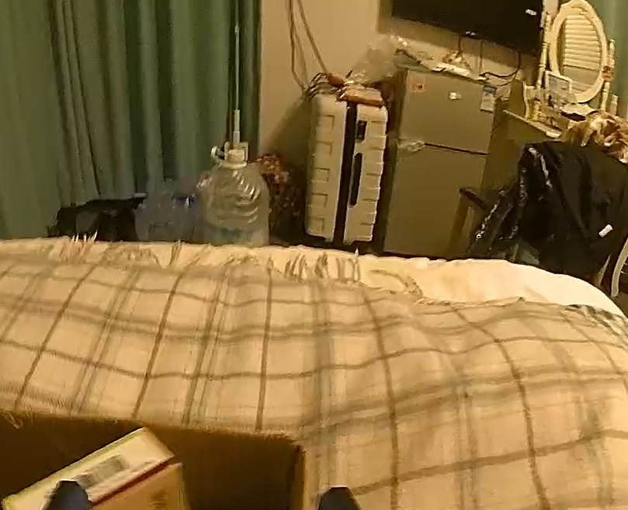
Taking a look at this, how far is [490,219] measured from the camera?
1.33 metres

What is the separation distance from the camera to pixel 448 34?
2020mm

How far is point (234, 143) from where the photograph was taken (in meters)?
2.20

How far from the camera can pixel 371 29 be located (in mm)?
2010

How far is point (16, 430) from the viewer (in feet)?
0.62

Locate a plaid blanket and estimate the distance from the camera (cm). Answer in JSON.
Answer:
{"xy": [282, 359], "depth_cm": 35.6}

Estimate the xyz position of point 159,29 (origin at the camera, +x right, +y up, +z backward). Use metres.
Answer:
(-0.631, 1.080, -1.967)

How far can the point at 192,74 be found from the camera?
2095 mm

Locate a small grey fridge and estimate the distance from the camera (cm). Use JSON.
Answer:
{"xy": [438, 157], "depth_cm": 189.7}

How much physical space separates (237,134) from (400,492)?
2.12 meters

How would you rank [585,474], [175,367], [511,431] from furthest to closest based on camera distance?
[175,367] → [511,431] → [585,474]

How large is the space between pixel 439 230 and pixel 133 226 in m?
1.32

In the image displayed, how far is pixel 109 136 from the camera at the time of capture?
2141mm

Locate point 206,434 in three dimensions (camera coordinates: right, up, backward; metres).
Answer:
(-0.046, -0.078, -0.193)

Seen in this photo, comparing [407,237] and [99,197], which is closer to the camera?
[407,237]

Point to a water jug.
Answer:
(232, 197)

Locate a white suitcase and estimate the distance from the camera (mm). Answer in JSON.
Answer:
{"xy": [345, 166], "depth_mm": 1871}

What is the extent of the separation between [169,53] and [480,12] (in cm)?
143.1

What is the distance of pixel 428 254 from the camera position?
2078 millimetres

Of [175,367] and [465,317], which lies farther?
[465,317]

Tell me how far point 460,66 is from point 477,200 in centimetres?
82.2
